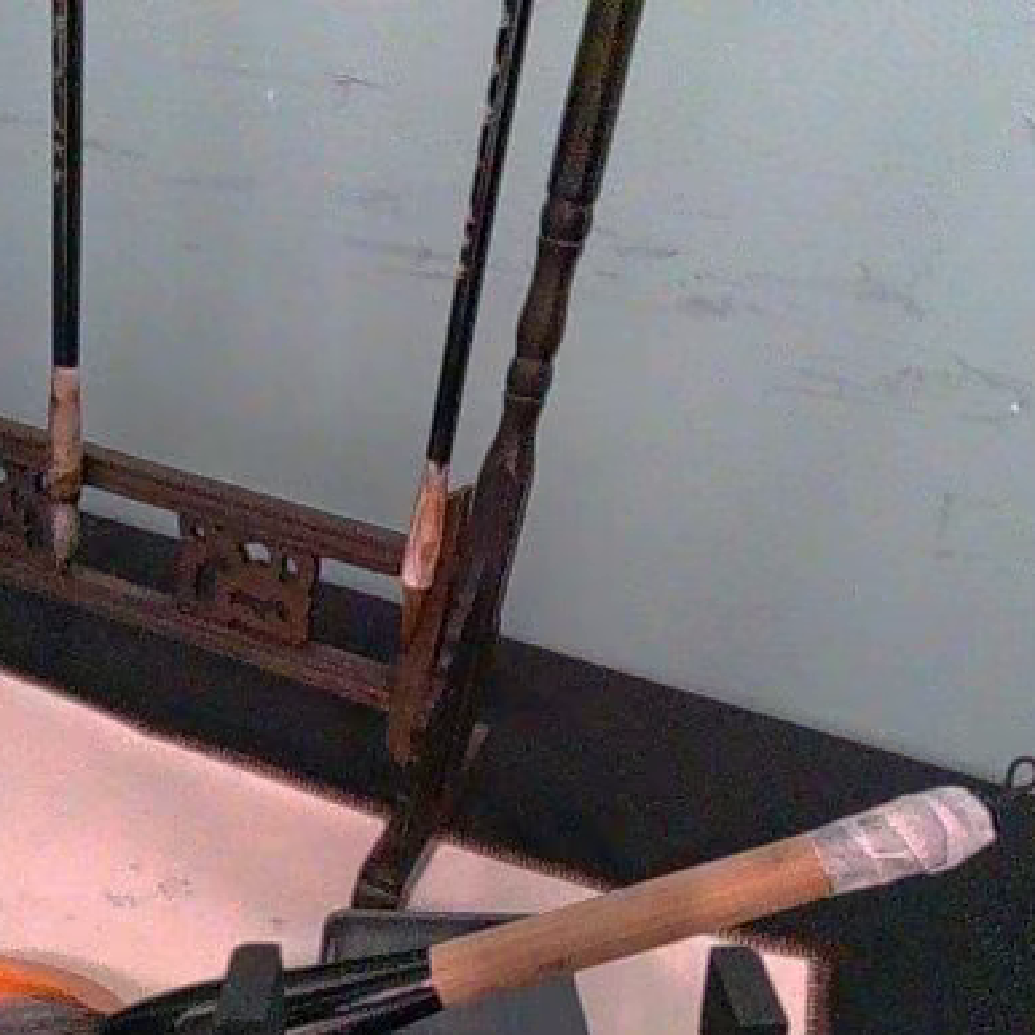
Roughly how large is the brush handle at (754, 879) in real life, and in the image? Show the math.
True size ≈ 11.5 cm
Edges: (429, 970), (987, 815)
Size in pixels = √((987 − 429)² + (970 − 815)²) = 579 px
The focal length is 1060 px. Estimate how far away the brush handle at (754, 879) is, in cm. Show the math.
Distance from the camera = focal length × true size / size in pixels = 1060 × 11.5 / 579 = 21.1 cm
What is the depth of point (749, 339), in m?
0.42
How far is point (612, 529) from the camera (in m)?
0.47
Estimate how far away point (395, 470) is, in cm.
49.1
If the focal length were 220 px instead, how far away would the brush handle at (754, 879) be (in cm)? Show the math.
Distance from the camera = focal length × true size / size in pixels = 220 × 11.5 / 579 = 4.4 cm
